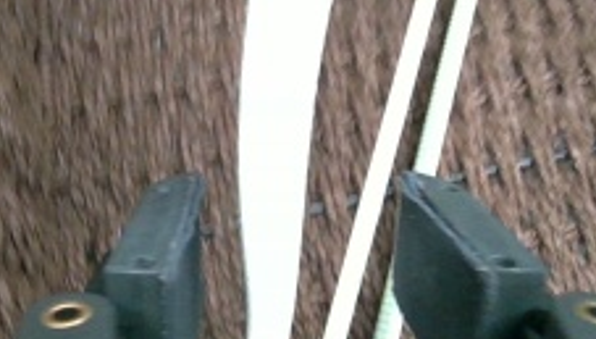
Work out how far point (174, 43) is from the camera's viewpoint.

194 mm

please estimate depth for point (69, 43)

190 mm

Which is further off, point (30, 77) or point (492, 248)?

point (30, 77)

